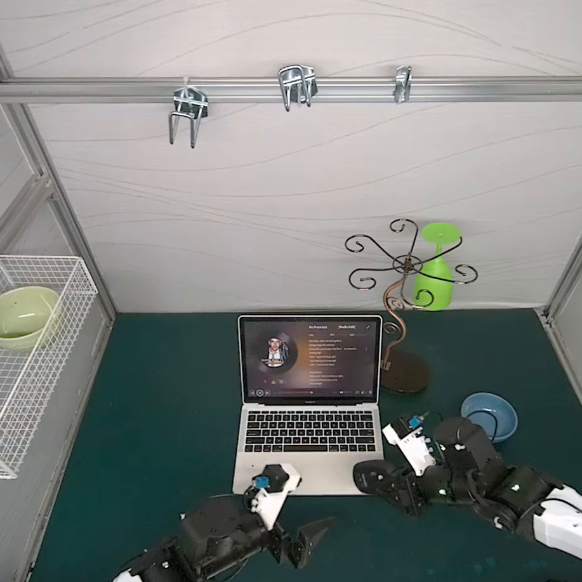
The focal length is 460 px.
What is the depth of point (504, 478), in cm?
61.9
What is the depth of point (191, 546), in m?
0.594
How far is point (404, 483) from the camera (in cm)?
69.6
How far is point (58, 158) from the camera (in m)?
0.949
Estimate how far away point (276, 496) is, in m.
0.648
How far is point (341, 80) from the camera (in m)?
0.821
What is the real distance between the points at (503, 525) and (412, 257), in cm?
50.3
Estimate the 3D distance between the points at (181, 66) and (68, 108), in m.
0.238
